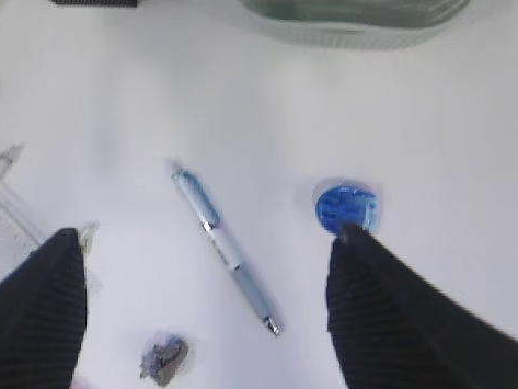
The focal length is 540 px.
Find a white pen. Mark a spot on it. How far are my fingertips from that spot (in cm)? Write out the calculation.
Where the fingertips would meet: at (202, 240), depth ≈ 12.1 cm
White pen: at (187, 182), depth ≈ 40.5 cm
Forward = object depth − fingertip depth = 40.5 − 12.1 = 28.4 cm
Right of the fingertips ≈ -1.4 cm
Down from the fingertips ≈ 1.6 cm
Total distance = √(forward² + right² + down²) = √(28.4² + (-1.4)² + 1.6²) = 28.5 cm
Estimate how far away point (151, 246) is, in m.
0.413
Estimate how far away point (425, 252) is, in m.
0.376
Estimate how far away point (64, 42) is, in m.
0.447
